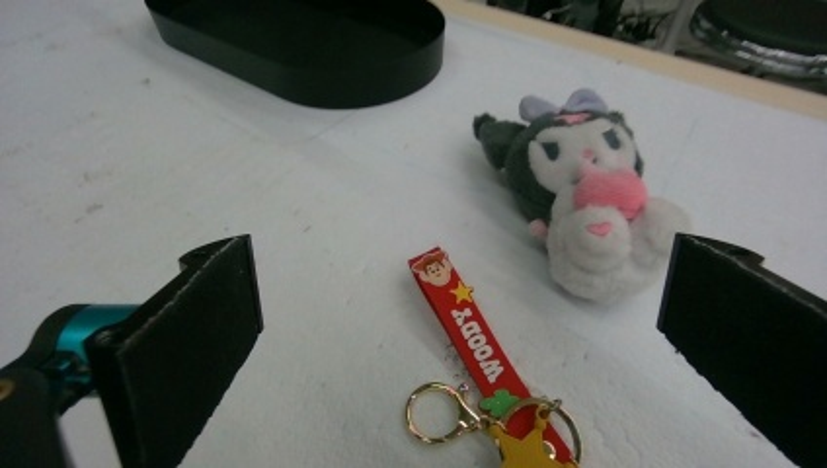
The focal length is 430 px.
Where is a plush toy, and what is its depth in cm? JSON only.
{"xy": [566, 156], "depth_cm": 19.3}
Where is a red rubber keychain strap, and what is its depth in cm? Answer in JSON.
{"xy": [445, 291], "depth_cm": 18.4}
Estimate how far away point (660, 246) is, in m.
0.161
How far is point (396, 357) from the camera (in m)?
0.179
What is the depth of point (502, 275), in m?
0.206
